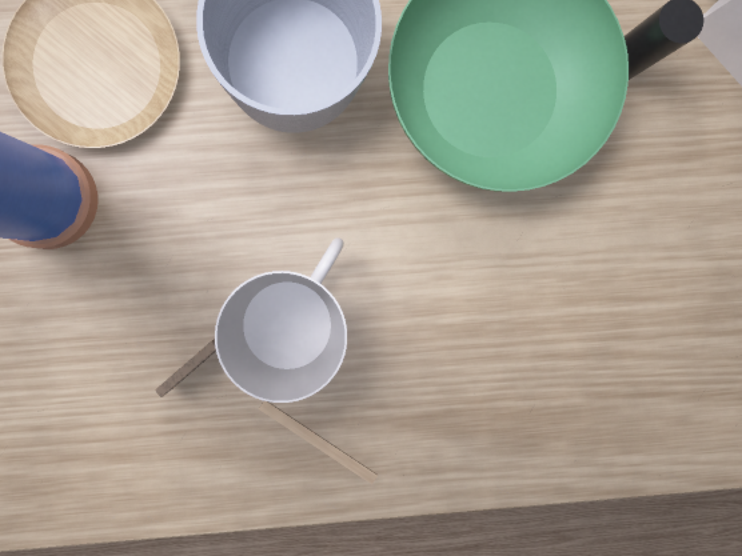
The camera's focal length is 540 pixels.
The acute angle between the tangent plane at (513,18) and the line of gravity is 56 deg.
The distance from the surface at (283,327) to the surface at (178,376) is 10.0cm.
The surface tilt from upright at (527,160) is 52 deg.
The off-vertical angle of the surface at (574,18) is 40 deg.
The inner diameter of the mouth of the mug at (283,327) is 9.3cm.
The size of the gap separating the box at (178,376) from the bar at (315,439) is 6.2cm.
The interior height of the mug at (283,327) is 9.5cm.
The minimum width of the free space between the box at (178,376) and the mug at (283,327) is 1.3cm.
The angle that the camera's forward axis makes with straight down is 6 deg.
